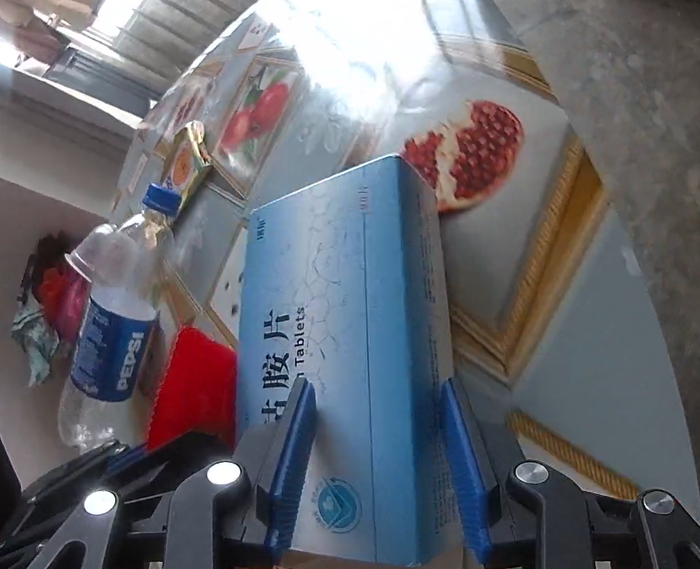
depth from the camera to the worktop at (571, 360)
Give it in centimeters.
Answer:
It's roughly 11.0 cm from the lens.
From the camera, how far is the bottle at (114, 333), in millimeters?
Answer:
291 mm from the camera.
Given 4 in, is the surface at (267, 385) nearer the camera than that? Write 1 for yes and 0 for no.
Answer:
0
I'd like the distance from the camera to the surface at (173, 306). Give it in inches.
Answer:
Maybe 12.1 in.
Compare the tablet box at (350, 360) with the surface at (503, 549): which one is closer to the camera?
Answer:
The closer one is the surface at (503, 549).
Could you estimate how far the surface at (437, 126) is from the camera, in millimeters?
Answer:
170 mm.
